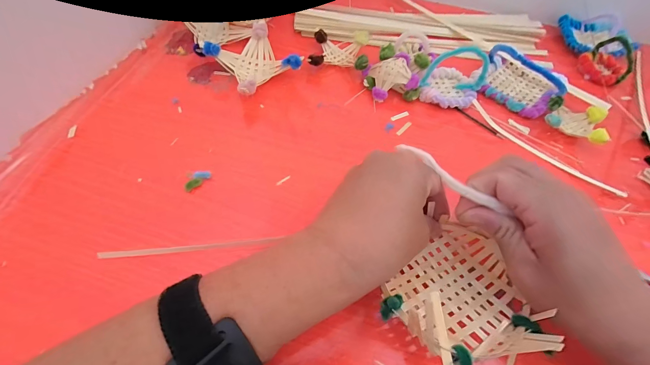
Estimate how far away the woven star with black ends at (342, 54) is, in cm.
37.8
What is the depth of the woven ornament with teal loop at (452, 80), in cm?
34.5
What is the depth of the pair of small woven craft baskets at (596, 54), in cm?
42.8
